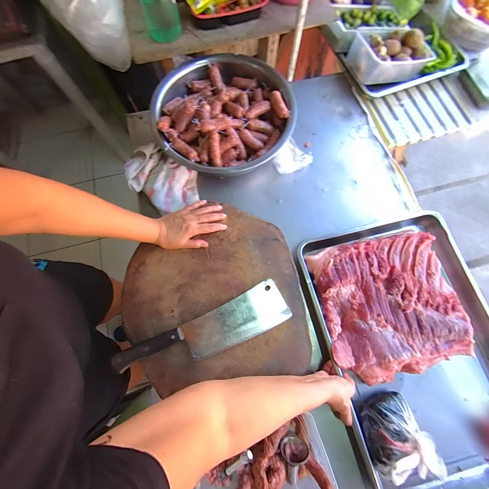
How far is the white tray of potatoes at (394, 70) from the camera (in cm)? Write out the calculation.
Endpoints: (345, 62), (434, 54)
Actual span ≈ 29.0 cm
Apparent span = sqrt((434 - 345)^2 + (62 - 54)^2) = 89 px
Focal length ≈ 240 px
Distance = focal length * actual span / apparent span = 240 * 29.0 / 89 = 78.2 cm
